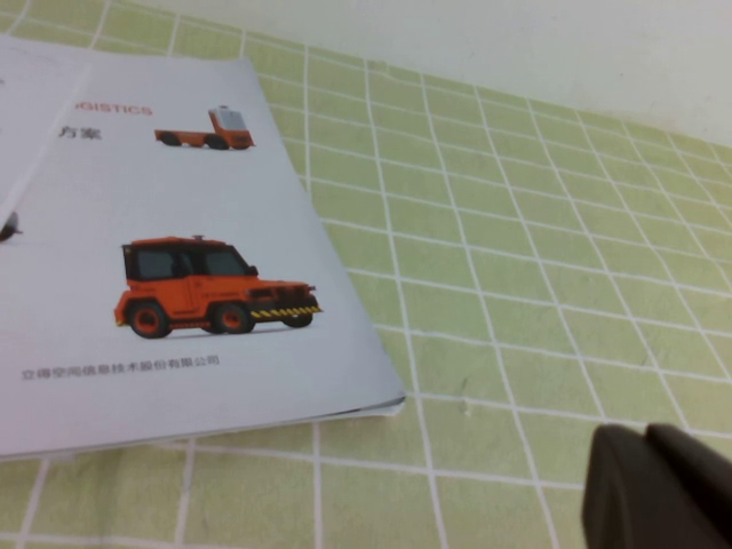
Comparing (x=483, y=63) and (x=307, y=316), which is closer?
(x=307, y=316)

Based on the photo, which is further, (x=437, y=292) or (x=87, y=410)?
(x=437, y=292)

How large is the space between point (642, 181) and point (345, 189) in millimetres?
247

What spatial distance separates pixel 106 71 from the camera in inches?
15.87

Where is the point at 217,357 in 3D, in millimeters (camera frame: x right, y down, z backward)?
(-60, 28, -284)

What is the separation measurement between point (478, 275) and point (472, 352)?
0.059 meters

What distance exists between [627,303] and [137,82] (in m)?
0.311

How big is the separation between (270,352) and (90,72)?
8.50 inches

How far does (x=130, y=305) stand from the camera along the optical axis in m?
0.290

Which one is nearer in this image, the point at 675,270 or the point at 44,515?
the point at 44,515

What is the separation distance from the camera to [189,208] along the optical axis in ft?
1.126

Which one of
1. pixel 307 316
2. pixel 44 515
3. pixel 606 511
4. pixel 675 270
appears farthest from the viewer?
pixel 675 270

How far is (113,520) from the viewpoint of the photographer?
23.3cm

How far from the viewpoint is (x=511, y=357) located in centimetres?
34.5

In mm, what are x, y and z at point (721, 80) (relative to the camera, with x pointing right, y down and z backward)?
(290, -170, -567)

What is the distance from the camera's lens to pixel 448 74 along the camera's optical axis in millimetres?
533

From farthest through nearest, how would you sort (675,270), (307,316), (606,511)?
(675,270)
(307,316)
(606,511)

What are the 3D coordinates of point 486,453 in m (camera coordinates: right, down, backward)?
(0.053, 0.071, -0.299)

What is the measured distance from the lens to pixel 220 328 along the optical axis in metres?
0.295

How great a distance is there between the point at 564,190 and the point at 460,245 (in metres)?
0.120

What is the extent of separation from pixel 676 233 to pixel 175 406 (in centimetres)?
36.8

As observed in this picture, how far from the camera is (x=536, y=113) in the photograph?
0.541 m

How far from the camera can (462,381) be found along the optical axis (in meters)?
0.324
